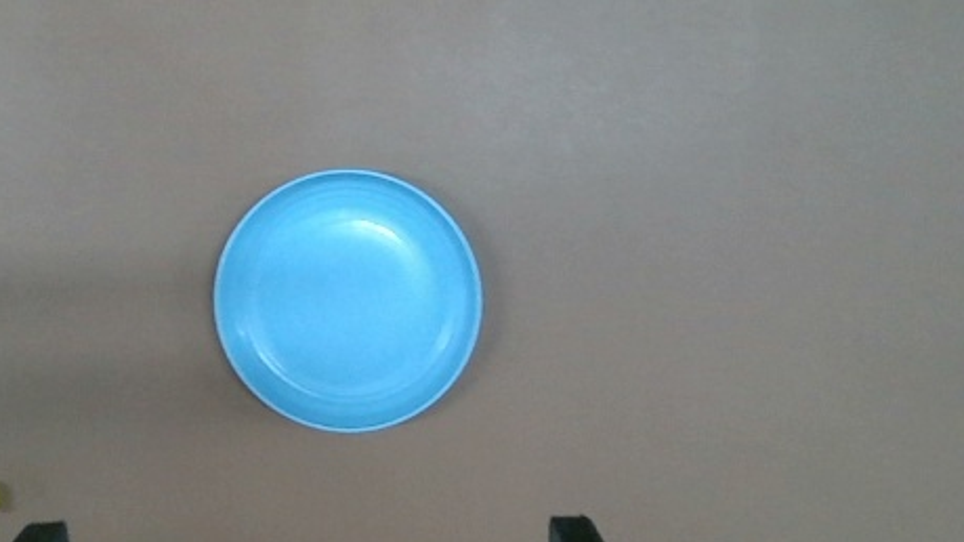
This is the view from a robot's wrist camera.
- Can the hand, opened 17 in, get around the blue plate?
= yes
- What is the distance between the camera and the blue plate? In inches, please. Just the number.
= 24.5
